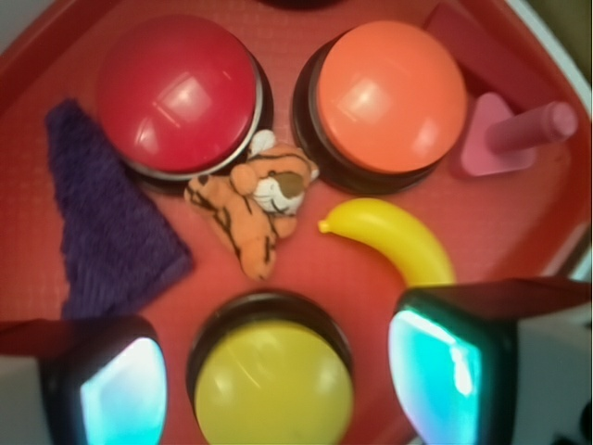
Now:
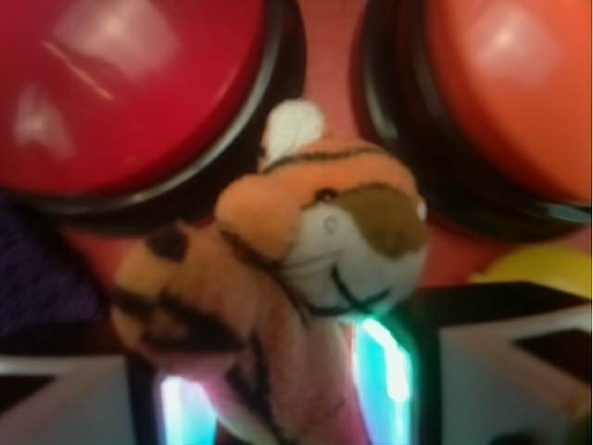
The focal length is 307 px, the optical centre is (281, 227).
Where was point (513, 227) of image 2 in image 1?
[367, 190]
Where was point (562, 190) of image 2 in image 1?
[373, 169]
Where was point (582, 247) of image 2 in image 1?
[417, 204]
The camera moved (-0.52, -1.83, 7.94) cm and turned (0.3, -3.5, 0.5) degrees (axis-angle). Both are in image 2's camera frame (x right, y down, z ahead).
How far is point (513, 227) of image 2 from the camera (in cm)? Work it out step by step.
In image 1: (367, 190)
Lens distortion: too large to triangulate
Depth by eye ≈ 7.3 cm
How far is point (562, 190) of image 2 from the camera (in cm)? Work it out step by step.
In image 1: (373, 169)
Lens distortion: too large to triangulate
Depth by eye ≈ 5.5 cm
